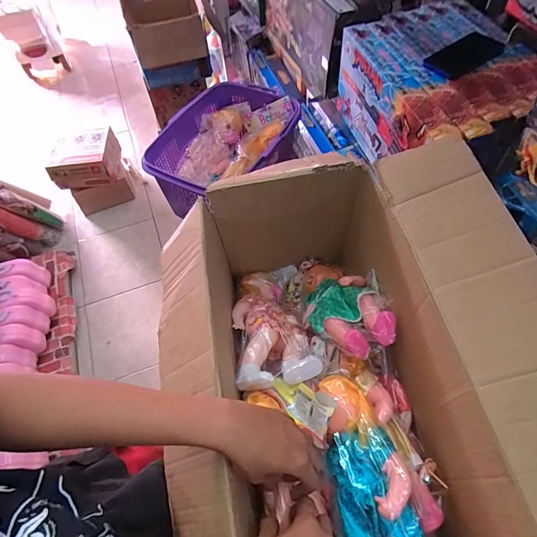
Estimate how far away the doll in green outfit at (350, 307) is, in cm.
73.2
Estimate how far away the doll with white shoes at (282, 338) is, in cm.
71.0
